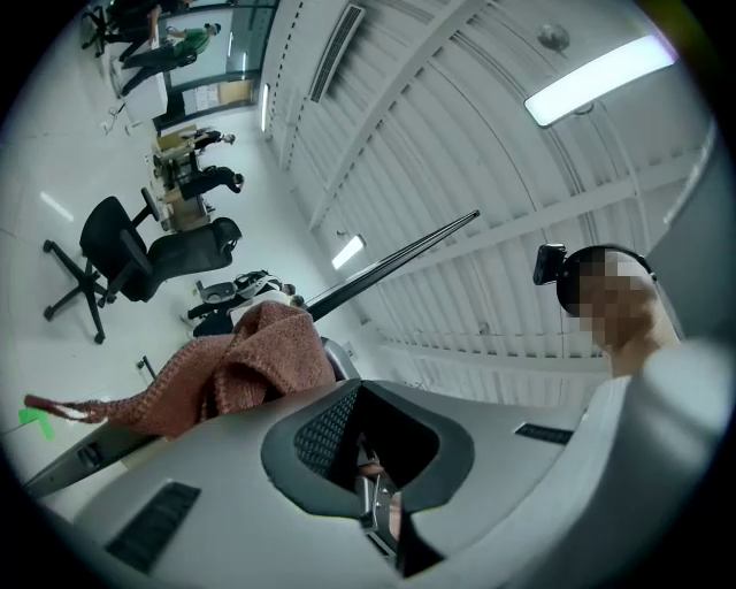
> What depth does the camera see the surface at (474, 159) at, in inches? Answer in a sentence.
The distance between the lens and the surface at (474, 159) is 43.3 inches.
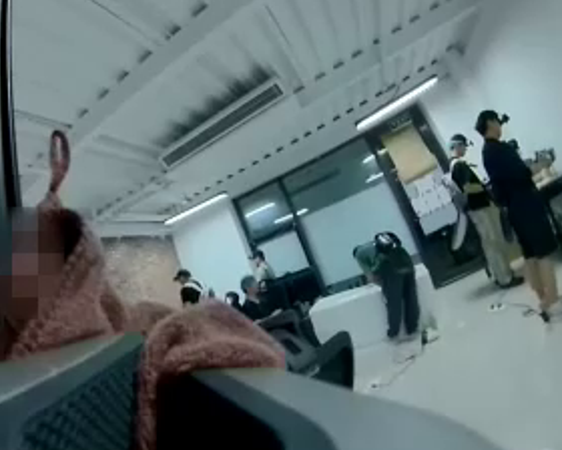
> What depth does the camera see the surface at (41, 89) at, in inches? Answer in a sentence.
The distance between the lens and the surface at (41, 89) is 57.5 inches.
